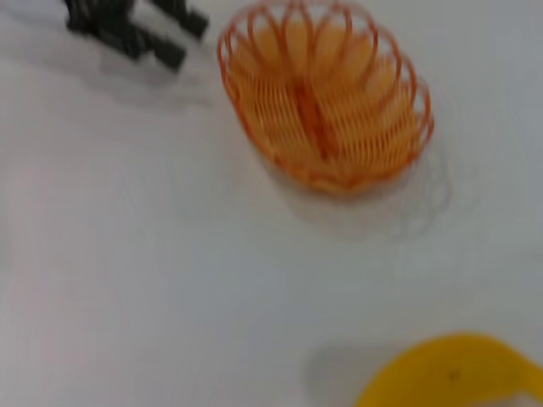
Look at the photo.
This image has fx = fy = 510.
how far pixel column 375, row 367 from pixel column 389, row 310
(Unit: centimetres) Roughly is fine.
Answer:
About 3 cm apart.
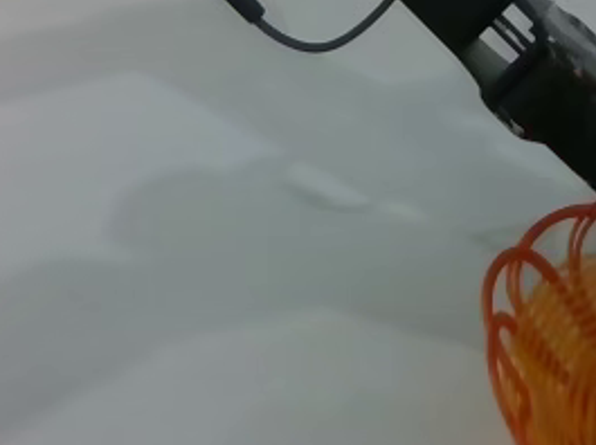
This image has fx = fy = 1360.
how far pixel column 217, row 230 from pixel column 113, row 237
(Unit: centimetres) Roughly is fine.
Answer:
About 4 cm apart.
